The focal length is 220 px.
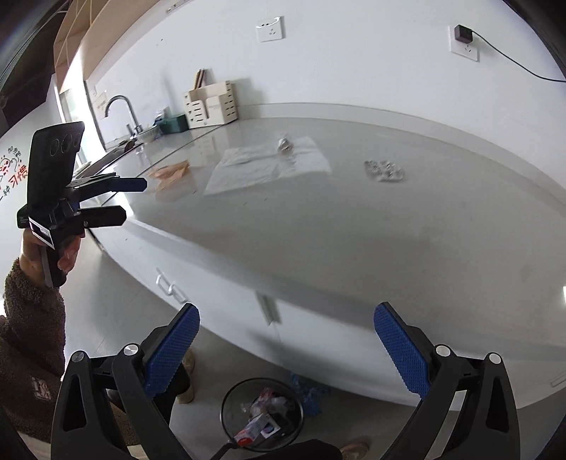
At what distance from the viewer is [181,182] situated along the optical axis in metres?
0.345

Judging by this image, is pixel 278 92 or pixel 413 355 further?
pixel 278 92

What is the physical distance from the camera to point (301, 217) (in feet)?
0.757

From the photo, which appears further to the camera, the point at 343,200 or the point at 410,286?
the point at 343,200

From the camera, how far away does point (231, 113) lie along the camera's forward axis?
669 mm

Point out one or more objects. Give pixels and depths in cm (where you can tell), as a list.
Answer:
- black mesh bin (262,414)
- beige slotted organizer (211,104): 62.3 cm

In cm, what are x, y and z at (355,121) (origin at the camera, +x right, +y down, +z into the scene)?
(21.3, -36.8, 55.1)

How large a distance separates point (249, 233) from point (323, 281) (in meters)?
0.093

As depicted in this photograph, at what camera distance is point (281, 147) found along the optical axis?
0.400 meters

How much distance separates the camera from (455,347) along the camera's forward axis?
0.132 m

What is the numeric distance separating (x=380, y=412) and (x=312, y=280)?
2.621ft

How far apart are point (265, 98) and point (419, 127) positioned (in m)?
0.506

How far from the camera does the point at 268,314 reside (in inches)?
12.83

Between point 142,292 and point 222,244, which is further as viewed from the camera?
point 142,292

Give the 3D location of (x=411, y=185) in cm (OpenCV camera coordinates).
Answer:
(18.2, -8.6, 26.6)

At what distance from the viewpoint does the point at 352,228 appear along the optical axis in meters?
0.211

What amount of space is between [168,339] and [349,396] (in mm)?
842

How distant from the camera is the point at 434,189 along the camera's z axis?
0.840ft
